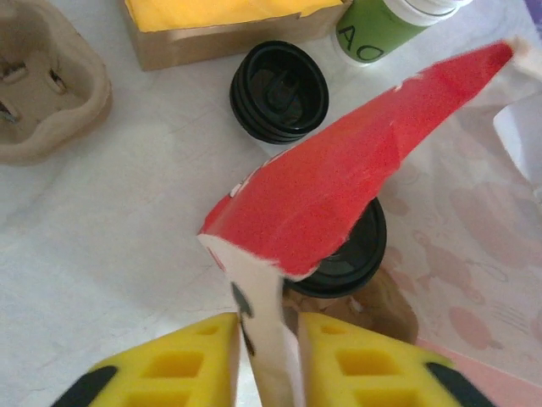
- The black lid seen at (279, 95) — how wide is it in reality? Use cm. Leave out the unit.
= 9.4
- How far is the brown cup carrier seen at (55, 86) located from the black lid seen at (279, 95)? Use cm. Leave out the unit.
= 18.9
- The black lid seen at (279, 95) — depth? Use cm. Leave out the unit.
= 31.5
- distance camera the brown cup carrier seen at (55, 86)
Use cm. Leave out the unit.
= 26.3
